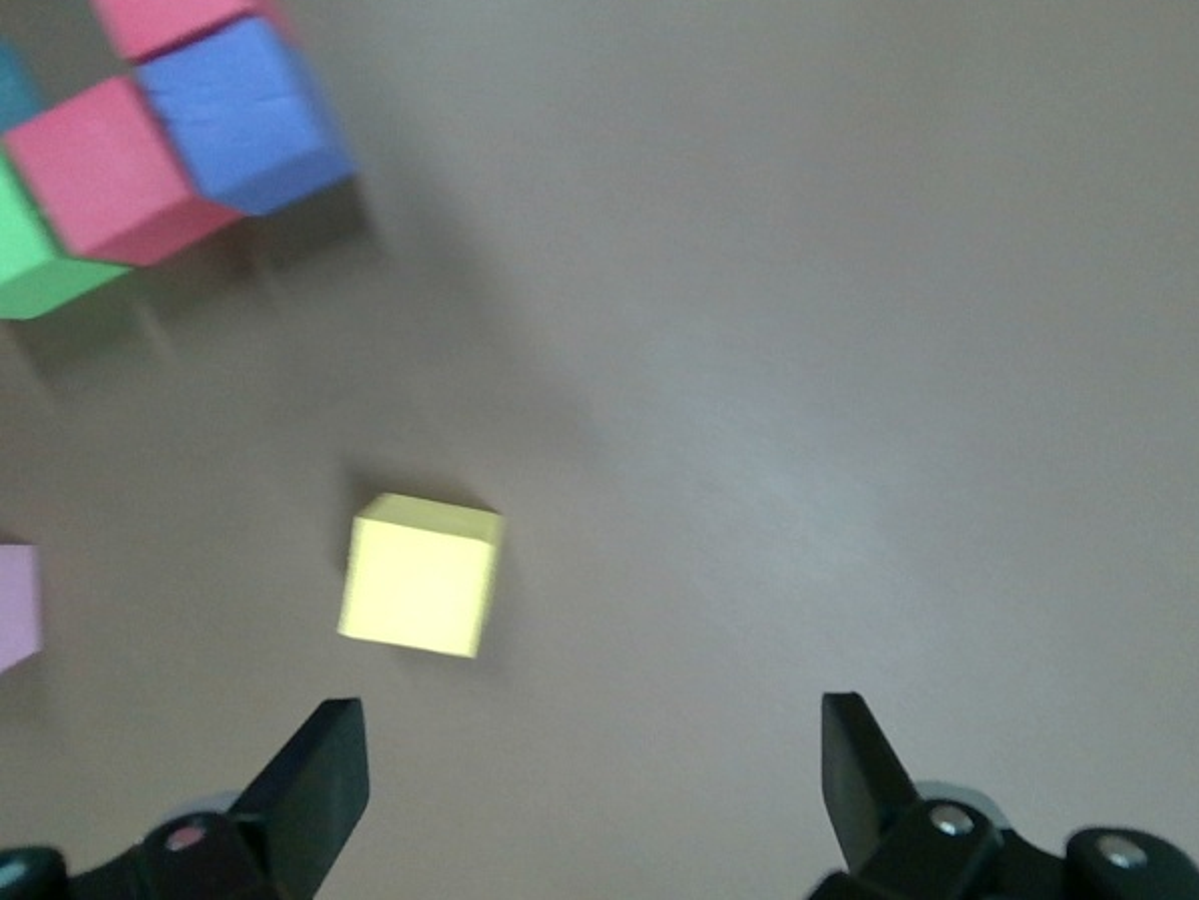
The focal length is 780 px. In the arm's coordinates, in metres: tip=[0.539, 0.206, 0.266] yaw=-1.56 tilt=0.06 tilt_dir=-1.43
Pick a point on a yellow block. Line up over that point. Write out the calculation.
Yellow block: pixel (422, 560)
Going straight down, the gripper lands at: (593, 476)
Error right in the picture ≈ -0.082 m
Error up in the picture ≈ -0.028 m
Picture right, in the arm's axes = (cos(yaw), sin(yaw)) = (cos(-1.56), sin(-1.56)) = (0.011, -1.000)
Picture up, in the arm's axes = (-sin(yaw), cos(yaw)) = (1.000, 0.011)
Move = error right * picture right + error up * picture up = -0.082 * (0.011, -1.000) + (-0.028) * (1.000, 0.011) = (-0.029, 0.082) m
Target = tip + move = (0.539, 0.206) + (-0.029, 0.082) = (0.510, 0.288) m
Distance to move = sqrt((-0.029)^2 + 0.082^2) = 0.087 m
Lined up before the move (within 0.02 m)? 0.087 >= 0.02, so no
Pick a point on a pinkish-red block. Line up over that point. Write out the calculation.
Pinkish-red block: pixel (95, 159)
Going straight down, the gripper lands at: (593, 476)
Error right in the picture ≈ -0.219 m
Error up in the picture ≈ 0.160 m
Picture right, in the arm's axes = (cos(yaw), sin(yaw)) = (cos(-1.56), sin(-1.56)) = (0.011, -1.000)
Picture up, in the arm's axes = (-sin(yaw), cos(yaw)) = (1.000, 0.011)
Move = error right * picture right + error up * picture up = -0.219 * (0.011, -1.000) + 0.160 * (1.000, 0.011) = (0.158, 0.221) m
Target = tip + move = (0.539, 0.206) + (0.158, 0.221) = (0.697, 0.427) m
Distance to move = sqrt(0.158^2 + 0.221^2) = 0.272 m
Lined up before the move (within 0.02 m)? 0.272 >= 0.02, so no
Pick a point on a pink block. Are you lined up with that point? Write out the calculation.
Pink block: pixel (21, 588)
Going straight down, the gripper lands at: (593, 476)
Error right in the picture ≈ -0.304 m
Error up in the picture ≈ -0.050 m
Picture right, in the arm's axes = (cos(yaw), sin(yaw)) = (cos(-1.56), sin(-1.56)) = (0.011, -1.000)
Picture up, in the arm's axes = (-sin(yaw), cos(yaw)) = (1.000, 0.011)
Move = error right * picture right + error up * picture up = -0.304 * (0.011, -1.000) + (-0.050) * (1.000, 0.011) = (-0.053, 0.303) m
Target = tip + move = (0.539, 0.206) + (-0.053, 0.303) = (0.486, 0.509) m
Distance to move = sqrt((-0.053)^2 + 0.303^2) = 0.308 m
Lined up (within 0.02 m)? 0.308 >= 0.02, so no
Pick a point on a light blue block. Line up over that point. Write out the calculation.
Light blue block: pixel (237, 103)
Going straight down, the gripper lands at: (593, 476)
Error right in the picture ≈ -0.155 m
Error up in the picture ≈ 0.185 m
Picture right, in the arm's axes = (cos(yaw), sin(yaw)) = (cos(-1.56), sin(-1.56)) = (0.011, -1.000)
Picture up, in the arm's axes = (-sin(yaw), cos(yaw)) = (1.000, 0.011)
Move = error right * picture right + error up * picture up = -0.155 * (0.011, -1.000) + 0.185 * (1.000, 0.011) = (0.183, 0.157) m
Target = tip + move = (0.539, 0.206) + (0.183, 0.157) = (0.722, 0.363) m
Distance to move = sqrt(0.183^2 + 0.157^2) = 0.241 m
Lined up before the move (within 0.02 m)? 0.241 >= 0.02, so no
